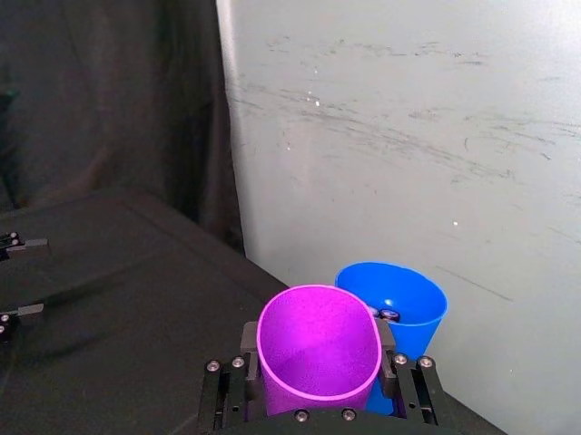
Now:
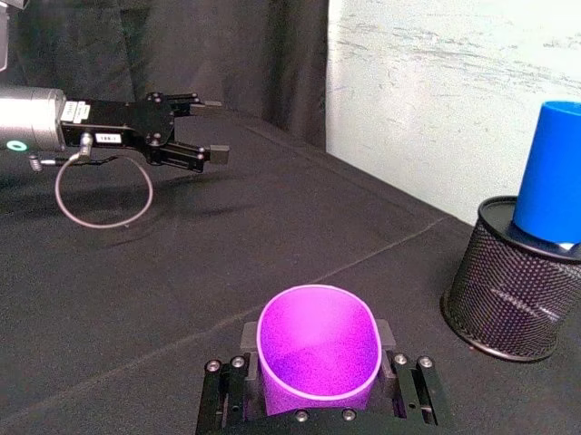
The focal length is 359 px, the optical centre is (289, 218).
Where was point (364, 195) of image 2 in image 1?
[240, 296]
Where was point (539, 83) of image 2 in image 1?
[412, 151]
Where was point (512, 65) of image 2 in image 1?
[386, 132]
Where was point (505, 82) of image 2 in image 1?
[383, 148]
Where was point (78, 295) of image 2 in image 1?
out of view
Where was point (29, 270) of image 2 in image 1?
out of view
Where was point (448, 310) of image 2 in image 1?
out of view
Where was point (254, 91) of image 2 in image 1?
[147, 161]
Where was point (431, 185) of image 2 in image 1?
[337, 242]
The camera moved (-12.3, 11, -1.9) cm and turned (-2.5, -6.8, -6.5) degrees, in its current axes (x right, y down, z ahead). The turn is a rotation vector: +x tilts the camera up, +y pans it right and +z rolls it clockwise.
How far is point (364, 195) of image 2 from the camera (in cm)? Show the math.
In image 1: (240, 296)
Lens distortion: small
Corrected for the turn = (240, 296) rotated by (2.5, 6.8, 6.5) degrees = (276, 276)
Parallax in x = 276 - 364 = -88 px
Pixels from centre = 276 - 289 = -13 px
Depth = (focal length * move right - pixels from centre * move ahead) / parallax = (359 * (-12.3) - (-13) * (-1.9)) / (-88) = (-4415.7 - 24.7) / (-88) = -4440.4 / (-88) = 50.5 cm
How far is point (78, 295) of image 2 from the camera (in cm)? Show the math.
In image 1: out of view, so can't triangulate
Depth by eye ~ 30.0 cm
